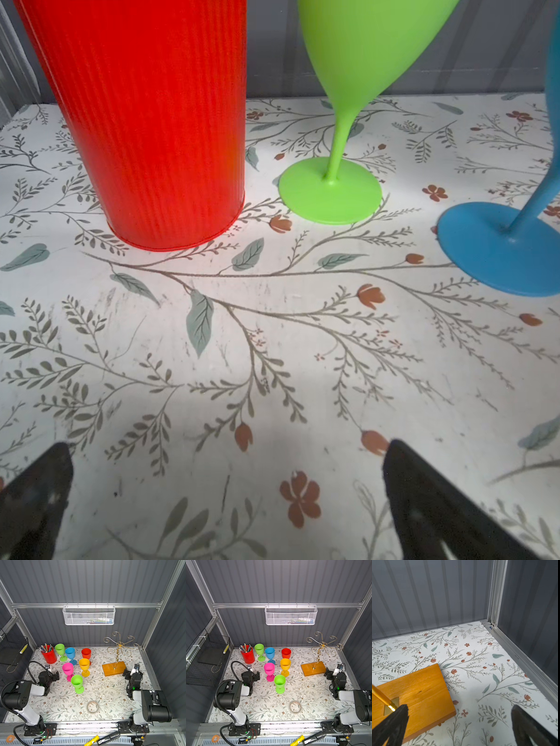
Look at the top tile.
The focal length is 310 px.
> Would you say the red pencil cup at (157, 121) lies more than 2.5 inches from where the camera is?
Yes.
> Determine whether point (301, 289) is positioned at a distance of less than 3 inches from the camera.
No.
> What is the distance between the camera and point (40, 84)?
13.4 inches.
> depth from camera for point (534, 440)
6.1 inches.
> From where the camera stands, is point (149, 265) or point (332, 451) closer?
Point (332, 451).
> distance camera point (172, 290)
7.2 inches.
